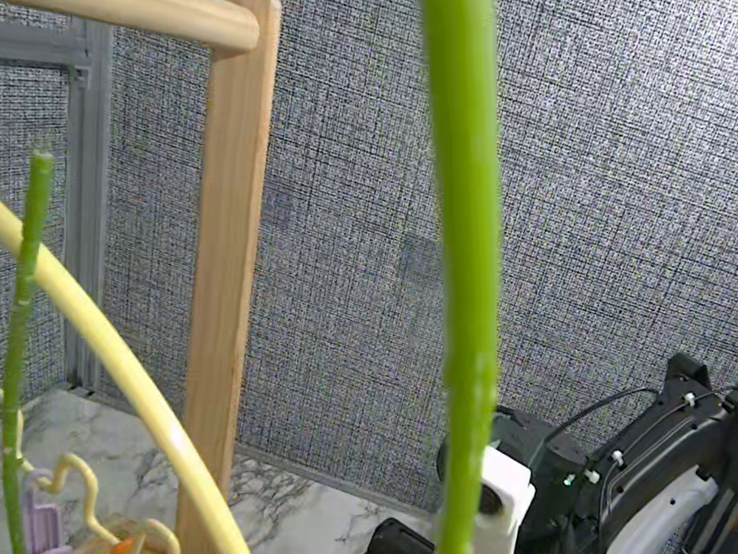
Distance of the surface at (496, 42) relative to the surface at (550, 191), in cm? Roughly is fine.
=> 18 centimetres
Distance of the surface at (382, 335) relative to the surface at (549, 240), in cm? Roughly is fine.
=> 27 centimetres
Distance of the surface at (68, 57) relative to the surface at (290, 226), in cm? Roughly is fine.
=> 33 centimetres
Which is further into the scene, the surface at (496, 42) or the surface at (162, 10)?
=> the surface at (496, 42)
How far from the camera would you say the surface at (549, 240) is, in cm? Roughly is fine.
=> 74 centimetres
Is it more than 40 centimetres from the camera to the surface at (550, 191)? Yes or no?
=> yes
What's the camera depth reading for the surface at (382, 335), in cm? Roughly is fine.
=> 84 centimetres
From the camera, how far is the surface at (68, 57), in cm? Roughly is fine.
=> 79 centimetres
